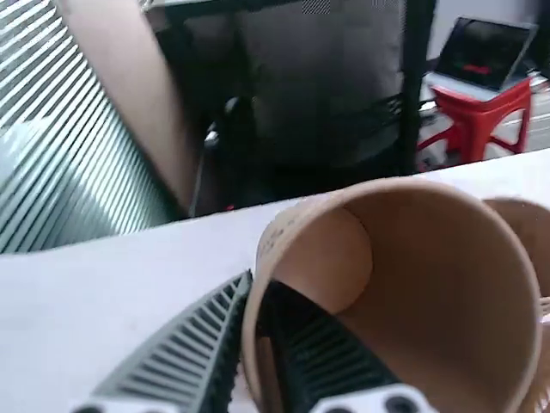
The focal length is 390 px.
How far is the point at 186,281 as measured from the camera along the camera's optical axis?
1.532 feet

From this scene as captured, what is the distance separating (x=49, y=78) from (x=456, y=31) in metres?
1.149

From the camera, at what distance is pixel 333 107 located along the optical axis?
2.575ft

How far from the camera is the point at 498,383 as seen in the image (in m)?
0.122

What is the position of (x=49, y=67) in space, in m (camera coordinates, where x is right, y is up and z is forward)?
(-0.487, 0.299, 0.837)

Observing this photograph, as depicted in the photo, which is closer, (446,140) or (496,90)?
(496,90)

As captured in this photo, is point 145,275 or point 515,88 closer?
point 145,275

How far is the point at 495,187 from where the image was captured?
46.1 cm

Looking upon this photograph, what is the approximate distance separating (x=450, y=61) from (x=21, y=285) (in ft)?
4.177

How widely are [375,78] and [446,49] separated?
0.658m

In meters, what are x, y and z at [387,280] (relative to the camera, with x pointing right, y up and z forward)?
(0.052, -0.034, 0.180)

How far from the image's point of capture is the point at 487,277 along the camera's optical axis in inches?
5.17

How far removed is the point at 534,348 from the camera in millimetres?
116

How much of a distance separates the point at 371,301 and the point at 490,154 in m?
1.478

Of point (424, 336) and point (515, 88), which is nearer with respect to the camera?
point (424, 336)

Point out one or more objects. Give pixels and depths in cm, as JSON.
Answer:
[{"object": "brown paper cup", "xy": [404, 285], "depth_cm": 17.0}]

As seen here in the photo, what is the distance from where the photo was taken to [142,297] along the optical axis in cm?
46.6

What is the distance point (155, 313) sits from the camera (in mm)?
447
